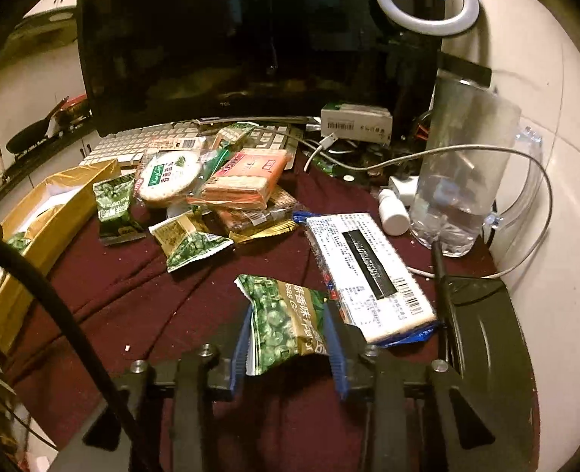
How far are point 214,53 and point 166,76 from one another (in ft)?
0.332

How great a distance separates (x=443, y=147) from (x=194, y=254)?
0.639ft

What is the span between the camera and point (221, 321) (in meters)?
0.127

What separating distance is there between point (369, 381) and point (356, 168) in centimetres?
20.9

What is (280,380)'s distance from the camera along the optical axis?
102 millimetres

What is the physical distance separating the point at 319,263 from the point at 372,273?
35mm

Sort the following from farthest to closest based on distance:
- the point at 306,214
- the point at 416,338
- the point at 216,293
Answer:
the point at 306,214 → the point at 216,293 → the point at 416,338

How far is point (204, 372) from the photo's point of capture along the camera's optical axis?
6.3 cm

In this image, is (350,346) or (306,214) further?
(306,214)

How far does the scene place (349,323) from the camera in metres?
0.109

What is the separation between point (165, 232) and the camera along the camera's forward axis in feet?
0.541

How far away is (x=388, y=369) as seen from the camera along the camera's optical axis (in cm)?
6.3

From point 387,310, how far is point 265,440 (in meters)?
0.089

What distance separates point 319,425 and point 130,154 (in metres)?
0.403

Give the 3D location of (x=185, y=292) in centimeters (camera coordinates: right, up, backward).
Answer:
(-6.9, -3.7, -14.1)

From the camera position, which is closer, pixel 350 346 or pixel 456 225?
pixel 350 346

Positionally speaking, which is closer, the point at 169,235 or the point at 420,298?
the point at 420,298

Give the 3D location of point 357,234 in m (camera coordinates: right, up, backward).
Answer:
(0.045, 0.001, -0.153)

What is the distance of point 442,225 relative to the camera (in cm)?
16.6

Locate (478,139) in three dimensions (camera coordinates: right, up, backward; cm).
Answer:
(12.9, 6.8, -11.3)

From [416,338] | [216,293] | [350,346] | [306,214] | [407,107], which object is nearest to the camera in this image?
[350,346]

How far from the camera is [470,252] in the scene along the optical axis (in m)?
0.172

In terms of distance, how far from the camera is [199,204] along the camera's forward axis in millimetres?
172
